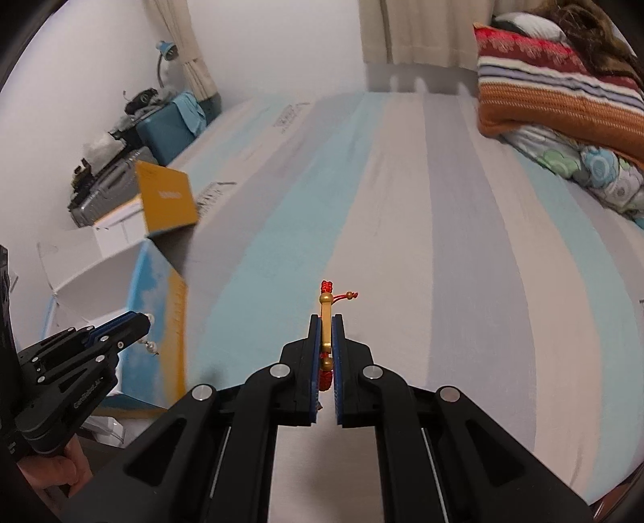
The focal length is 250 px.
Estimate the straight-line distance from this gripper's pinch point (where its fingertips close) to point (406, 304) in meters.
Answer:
0.192

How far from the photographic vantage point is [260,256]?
390mm

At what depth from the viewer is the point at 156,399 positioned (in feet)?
0.637

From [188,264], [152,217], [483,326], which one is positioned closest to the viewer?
[483,326]

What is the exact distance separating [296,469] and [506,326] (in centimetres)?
29.6

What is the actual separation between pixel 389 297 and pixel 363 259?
7.5 cm

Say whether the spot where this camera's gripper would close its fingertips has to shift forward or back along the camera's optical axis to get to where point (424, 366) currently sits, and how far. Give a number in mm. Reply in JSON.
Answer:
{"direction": "forward", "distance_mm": 112}

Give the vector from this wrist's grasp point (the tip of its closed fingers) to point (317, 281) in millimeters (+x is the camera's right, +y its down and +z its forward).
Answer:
(-16, -10, 210)

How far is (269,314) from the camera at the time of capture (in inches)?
12.41

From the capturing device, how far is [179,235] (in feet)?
1.557

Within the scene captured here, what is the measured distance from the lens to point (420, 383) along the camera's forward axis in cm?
23.0

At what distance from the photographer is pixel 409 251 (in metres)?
0.350

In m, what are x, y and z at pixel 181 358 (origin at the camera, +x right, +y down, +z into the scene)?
(-0.205, 0.135, 0.284)

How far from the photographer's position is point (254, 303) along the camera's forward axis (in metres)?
0.331

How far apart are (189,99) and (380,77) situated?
3.017ft

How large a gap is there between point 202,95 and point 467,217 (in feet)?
4.221

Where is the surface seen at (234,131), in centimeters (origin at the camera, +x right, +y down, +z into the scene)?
(-38.5, -53.4, 86.1)

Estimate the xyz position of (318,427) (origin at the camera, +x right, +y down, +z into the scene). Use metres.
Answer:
(-0.011, 0.173, 0.218)

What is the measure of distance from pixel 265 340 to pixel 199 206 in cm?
42.3

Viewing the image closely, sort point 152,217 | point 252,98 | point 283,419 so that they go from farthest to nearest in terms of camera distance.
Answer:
1. point 252,98
2. point 152,217
3. point 283,419

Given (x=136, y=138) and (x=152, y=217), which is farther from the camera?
(x=136, y=138)

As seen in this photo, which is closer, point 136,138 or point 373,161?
point 373,161

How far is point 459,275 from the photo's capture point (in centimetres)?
30.9

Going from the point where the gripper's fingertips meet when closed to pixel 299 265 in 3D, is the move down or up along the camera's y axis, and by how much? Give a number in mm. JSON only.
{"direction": "up", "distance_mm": 31}

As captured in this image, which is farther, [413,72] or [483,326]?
[413,72]

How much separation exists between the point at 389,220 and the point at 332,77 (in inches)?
36.23

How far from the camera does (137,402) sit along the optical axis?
6.78 inches
